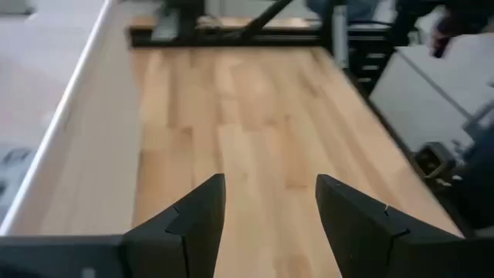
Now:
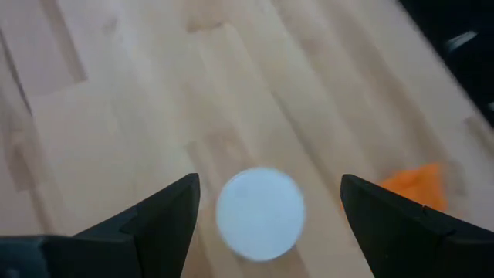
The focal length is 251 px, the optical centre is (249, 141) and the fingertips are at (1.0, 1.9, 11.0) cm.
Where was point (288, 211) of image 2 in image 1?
out of view
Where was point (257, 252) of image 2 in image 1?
out of view
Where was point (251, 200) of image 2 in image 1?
out of view
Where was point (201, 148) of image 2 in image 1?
[283, 268]
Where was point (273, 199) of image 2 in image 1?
out of view
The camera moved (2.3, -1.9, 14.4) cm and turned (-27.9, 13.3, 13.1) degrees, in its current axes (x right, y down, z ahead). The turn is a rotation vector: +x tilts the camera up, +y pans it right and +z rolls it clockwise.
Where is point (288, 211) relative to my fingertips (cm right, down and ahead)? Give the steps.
Same point in image 1: out of view, so can't triangulate
Depth ~ 16.5 cm
Right of the camera = (x - centre x) * depth / focal length = (288 - 249) * 16.5 / 251 = 2.6 cm
Down from the camera = (y - centre y) * depth / focal length = (211 - 141) * 16.5 / 251 = 4.6 cm
Offset = (right, down, depth) - fingertips = (2.6, 4.6, 16.5) - (1.0, 1.9, 11.0) = (1.6, 2.7, 5.5) cm
Between the fingers? no
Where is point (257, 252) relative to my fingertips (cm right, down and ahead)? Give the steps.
Same point in image 1: out of view, so can't triangulate
Depth ~ 15.2 cm
Right of the camera = (x - centre x) * depth / focal length = (257 - 249) * 15.2 / 251 = 0.5 cm
Down from the camera = (y - centre y) * depth / focal length = (252 - 141) * 15.2 / 251 = 6.7 cm
Offset = (right, down, depth) - fingertips = (0.5, 6.7, 15.2) - (1.0, 1.9, 11.0) = (-0.5, 4.8, 4.2) cm
Between the fingers? no
